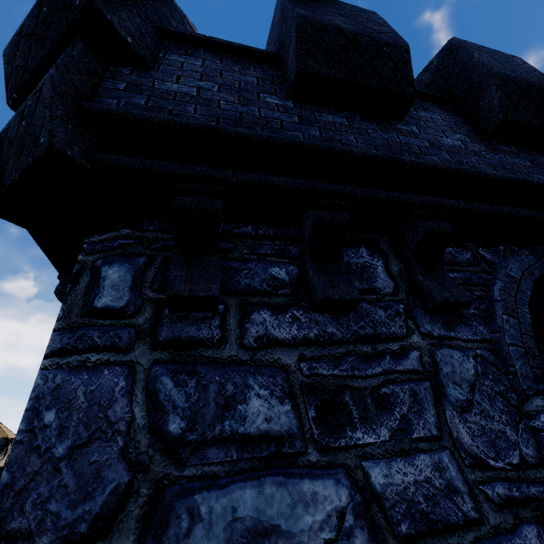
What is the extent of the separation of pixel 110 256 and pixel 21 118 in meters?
1.16

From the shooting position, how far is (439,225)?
2.37m

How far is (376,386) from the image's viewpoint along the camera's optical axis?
1.81 meters

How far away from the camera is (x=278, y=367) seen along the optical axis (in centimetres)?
173

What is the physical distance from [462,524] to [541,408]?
3.38 feet

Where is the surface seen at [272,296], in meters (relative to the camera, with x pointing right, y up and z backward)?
(0.00, -0.18, -2.01)

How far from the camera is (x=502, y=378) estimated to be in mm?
2078

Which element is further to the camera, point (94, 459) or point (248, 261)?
point (248, 261)

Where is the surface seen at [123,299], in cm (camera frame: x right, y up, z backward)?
(-95, -18, -175)

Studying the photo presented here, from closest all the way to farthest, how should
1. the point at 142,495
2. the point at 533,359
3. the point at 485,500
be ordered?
the point at 142,495, the point at 485,500, the point at 533,359

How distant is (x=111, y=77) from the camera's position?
2.24 meters

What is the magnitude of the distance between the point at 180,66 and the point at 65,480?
3.24 metres

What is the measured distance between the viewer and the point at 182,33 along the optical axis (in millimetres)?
2873

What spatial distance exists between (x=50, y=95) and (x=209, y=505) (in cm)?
255

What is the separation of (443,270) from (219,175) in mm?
2070

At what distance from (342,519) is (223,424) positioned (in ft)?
2.51

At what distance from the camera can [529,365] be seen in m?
2.12

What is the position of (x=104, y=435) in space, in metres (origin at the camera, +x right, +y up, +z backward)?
(-0.83, -0.81, -1.35)

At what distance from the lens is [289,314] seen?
1.96m

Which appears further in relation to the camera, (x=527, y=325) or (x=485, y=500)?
(x=527, y=325)

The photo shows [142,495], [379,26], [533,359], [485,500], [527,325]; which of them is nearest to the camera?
[142,495]

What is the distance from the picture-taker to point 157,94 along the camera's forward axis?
2258 mm
